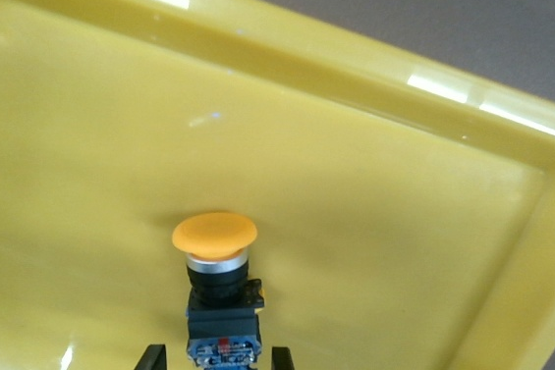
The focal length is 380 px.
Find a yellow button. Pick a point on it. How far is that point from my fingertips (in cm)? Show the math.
Where the fingertips would meet: pixel (221, 368), depth ≈ 16.4 cm
Yellow button: pixel (214, 236), depth ≈ 16.9 cm
Forward = object depth - fingertip depth = 16.9 - 16.4 = 0.5 cm
Right of the fingertips ≈ -0.3 cm
Down from the fingertips ≈ -5.7 cm
Distance = √(forward² + right² + down²) = √(0.5² + (-0.3)² + (-5.7)²) = 5.7 cm
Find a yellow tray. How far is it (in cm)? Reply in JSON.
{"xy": [102, 118], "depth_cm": 17.5}
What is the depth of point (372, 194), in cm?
19.3
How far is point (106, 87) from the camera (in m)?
0.17
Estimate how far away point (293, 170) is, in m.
0.19
